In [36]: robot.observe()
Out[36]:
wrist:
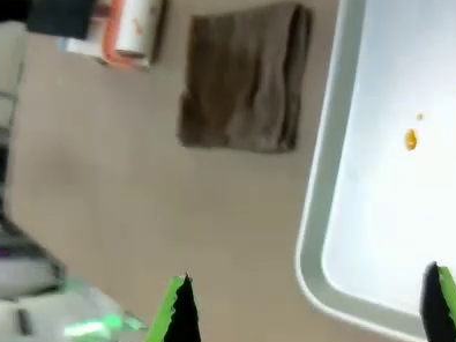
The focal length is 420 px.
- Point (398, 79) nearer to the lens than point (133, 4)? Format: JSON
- {"estimate": true}
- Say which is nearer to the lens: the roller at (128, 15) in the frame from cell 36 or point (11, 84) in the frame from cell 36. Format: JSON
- {"estimate": "roller at (128, 15) in the frame from cell 36"}
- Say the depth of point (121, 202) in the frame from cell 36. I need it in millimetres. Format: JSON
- {"estimate_mm": 588}
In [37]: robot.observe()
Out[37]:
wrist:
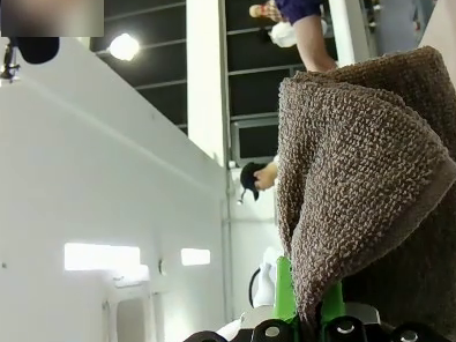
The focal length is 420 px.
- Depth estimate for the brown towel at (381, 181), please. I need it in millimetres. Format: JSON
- {"estimate_mm": 99}
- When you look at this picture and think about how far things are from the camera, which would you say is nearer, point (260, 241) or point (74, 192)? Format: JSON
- {"estimate": "point (74, 192)"}
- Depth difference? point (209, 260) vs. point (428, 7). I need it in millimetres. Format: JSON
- {"estimate_mm": 3311}
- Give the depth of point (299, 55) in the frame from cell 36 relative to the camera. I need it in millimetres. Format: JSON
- {"estimate_mm": 409}
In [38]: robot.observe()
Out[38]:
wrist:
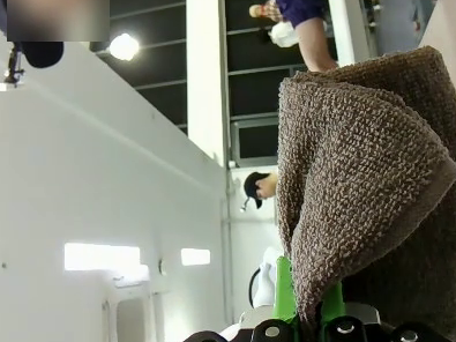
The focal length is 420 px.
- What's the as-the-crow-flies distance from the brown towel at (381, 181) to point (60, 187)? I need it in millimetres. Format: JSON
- {"estimate_mm": 2626}
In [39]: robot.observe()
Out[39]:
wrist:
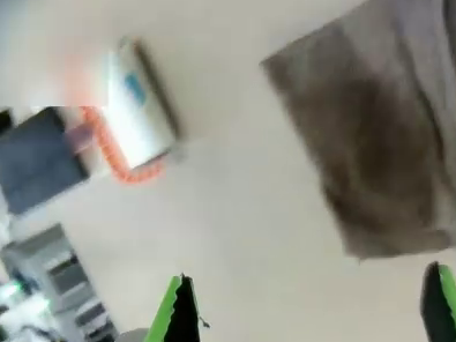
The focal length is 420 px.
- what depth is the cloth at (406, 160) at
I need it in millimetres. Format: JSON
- {"estimate_mm": 232}
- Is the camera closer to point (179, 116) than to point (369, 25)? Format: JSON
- {"estimate": false}
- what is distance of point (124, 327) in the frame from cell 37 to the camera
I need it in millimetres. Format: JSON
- {"estimate_mm": 3019}
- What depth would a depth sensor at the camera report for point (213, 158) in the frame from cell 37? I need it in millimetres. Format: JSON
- {"estimate_mm": 6223}
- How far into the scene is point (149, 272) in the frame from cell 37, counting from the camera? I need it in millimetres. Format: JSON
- {"estimate_mm": 3589}
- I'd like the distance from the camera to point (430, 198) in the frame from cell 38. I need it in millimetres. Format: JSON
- {"estimate_mm": 105}
